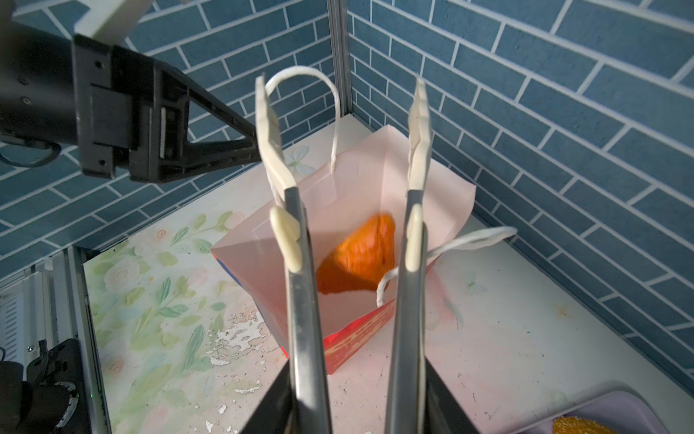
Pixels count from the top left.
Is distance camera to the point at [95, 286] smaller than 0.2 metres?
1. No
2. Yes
1.
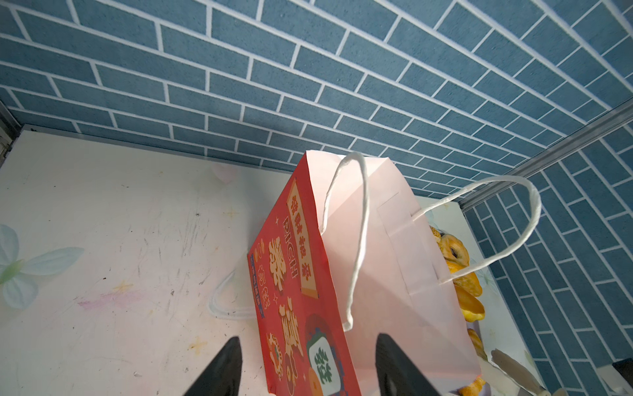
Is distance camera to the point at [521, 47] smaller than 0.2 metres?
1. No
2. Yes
1.
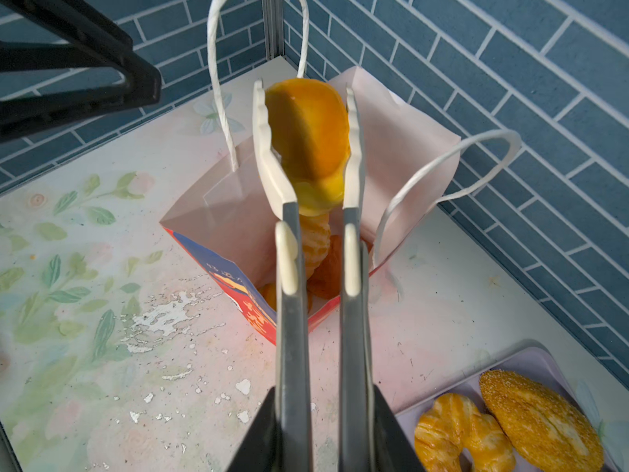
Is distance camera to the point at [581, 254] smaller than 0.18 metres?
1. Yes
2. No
2.
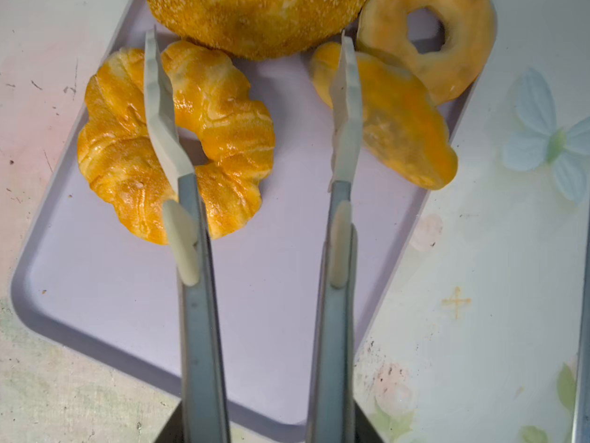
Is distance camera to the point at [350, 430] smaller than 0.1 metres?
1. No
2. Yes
2.
